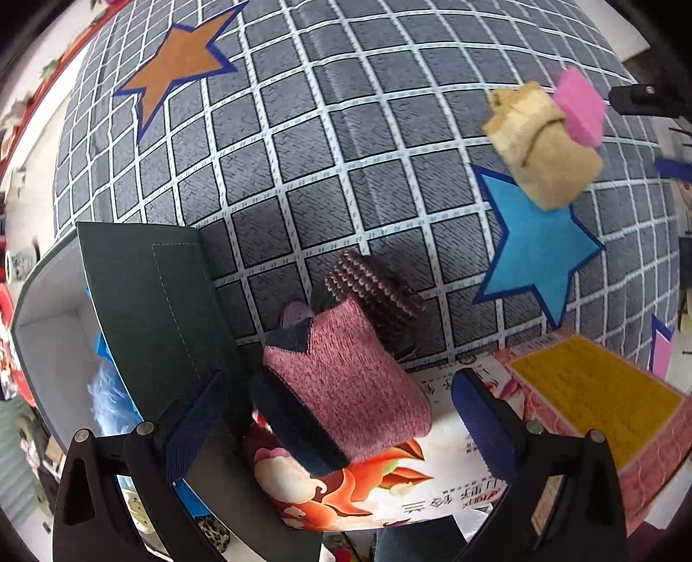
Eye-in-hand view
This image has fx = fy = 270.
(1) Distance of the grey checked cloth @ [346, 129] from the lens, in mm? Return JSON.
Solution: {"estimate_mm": 181}
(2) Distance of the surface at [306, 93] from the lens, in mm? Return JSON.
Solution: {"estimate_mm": 175}
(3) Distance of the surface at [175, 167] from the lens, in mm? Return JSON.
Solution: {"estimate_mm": 204}
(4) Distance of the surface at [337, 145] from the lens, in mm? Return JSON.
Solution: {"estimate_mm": 185}
